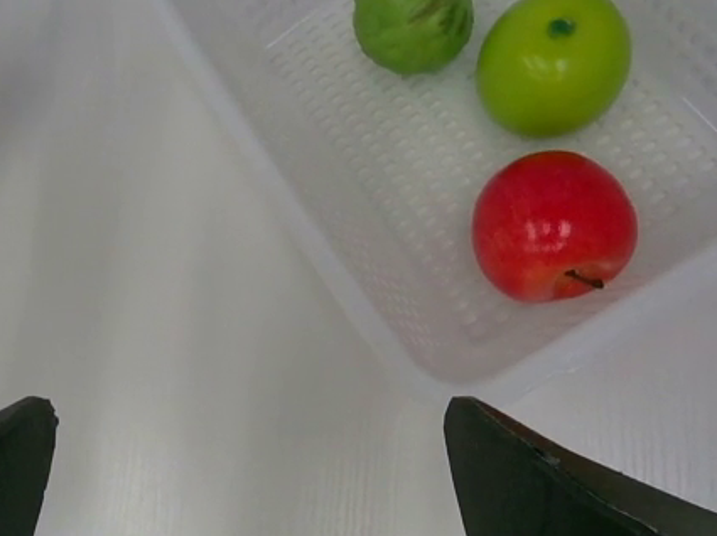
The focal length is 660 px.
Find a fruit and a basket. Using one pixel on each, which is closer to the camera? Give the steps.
Fruit: at (555, 59), depth ≈ 34.1 cm
Basket: at (375, 160), depth ≈ 43.6 cm
Compare the depths: 34.1 < 43.6
Closer: fruit
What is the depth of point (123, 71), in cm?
52.8
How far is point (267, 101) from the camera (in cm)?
45.7
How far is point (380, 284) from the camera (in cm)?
36.4
